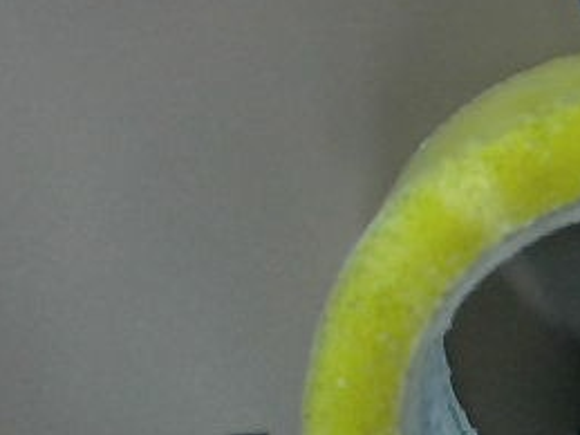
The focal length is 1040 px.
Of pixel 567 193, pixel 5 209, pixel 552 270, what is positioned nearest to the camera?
pixel 567 193

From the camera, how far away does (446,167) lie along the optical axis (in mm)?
153

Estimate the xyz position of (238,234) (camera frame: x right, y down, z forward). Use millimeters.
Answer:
(-10, 3, 209)

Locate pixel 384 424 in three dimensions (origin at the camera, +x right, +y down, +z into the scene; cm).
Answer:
(1.5, 3.2, 16.5)

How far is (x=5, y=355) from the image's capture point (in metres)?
0.23

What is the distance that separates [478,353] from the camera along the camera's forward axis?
20.4 centimetres

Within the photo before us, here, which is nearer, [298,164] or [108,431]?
[298,164]

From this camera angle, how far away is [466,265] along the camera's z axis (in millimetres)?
155

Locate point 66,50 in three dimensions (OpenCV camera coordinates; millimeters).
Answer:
(-44, -33, 207)

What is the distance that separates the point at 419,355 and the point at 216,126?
67 mm

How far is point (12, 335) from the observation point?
0.23 m

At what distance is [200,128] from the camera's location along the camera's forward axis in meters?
0.20

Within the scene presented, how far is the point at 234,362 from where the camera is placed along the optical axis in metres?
0.22

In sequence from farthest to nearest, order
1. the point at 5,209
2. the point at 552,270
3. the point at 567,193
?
the point at 5,209 → the point at 552,270 → the point at 567,193

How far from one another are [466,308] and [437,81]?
44 millimetres

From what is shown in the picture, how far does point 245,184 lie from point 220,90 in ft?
0.06

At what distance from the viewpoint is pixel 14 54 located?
0.21 m

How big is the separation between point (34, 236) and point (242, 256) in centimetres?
4.4

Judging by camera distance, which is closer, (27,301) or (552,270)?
(552,270)

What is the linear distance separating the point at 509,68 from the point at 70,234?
9.5cm

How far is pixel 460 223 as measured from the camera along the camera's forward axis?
15.3 centimetres

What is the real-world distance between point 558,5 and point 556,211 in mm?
52

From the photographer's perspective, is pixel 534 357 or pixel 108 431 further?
pixel 108 431
